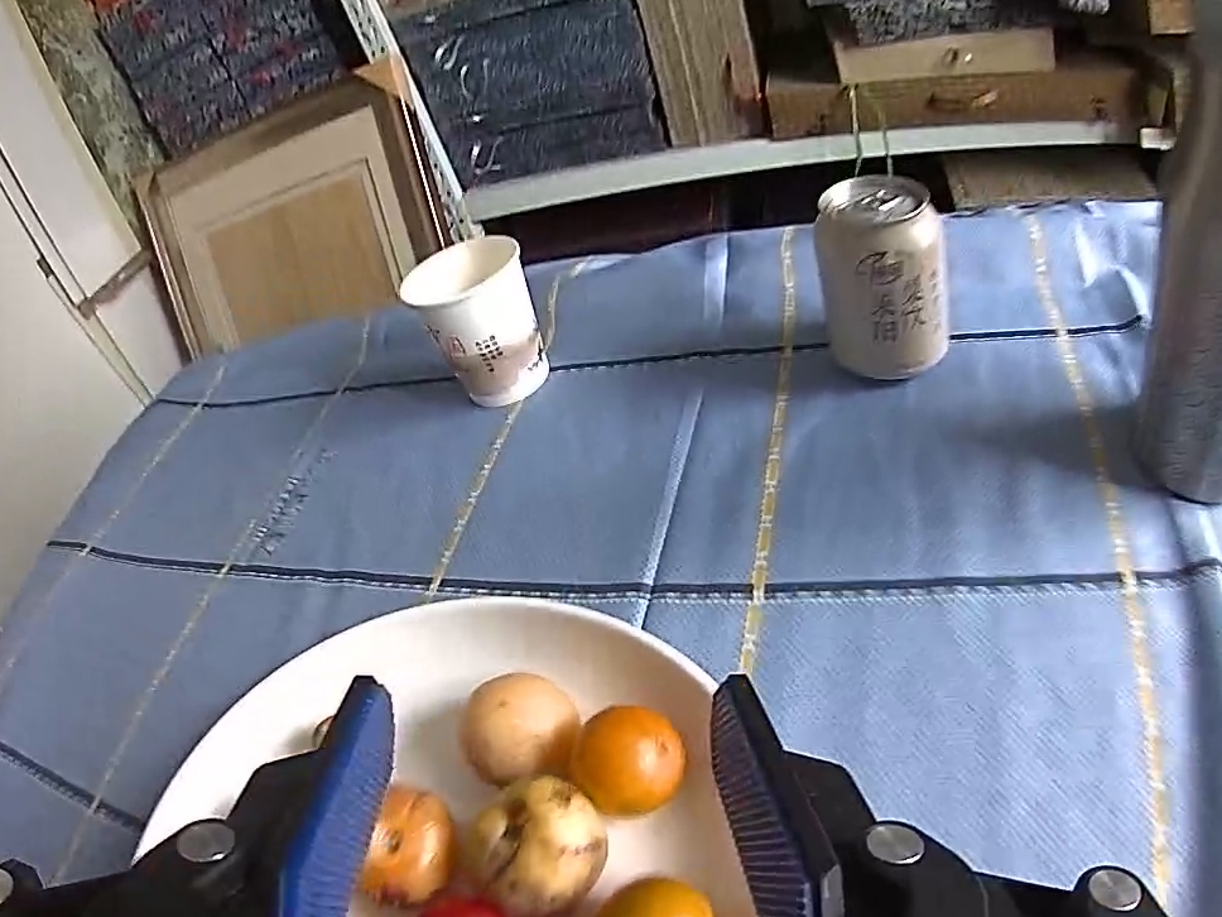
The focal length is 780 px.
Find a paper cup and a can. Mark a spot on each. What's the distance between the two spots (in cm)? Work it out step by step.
Paper cup: at (481, 337), depth ≈ 42.7 cm
Can: at (881, 281), depth ≈ 32.5 cm
Difference in the image plane ≈ 19.1 cm
Depth difference = 42.7 − 32.5 = 10.2 cm
Total distance = √(difference in the image plane² + depth difference²) = √(19.1² + 10.2²) = 21.7 cm
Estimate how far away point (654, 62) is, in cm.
108.5
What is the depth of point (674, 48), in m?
1.060
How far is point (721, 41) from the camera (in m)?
1.038
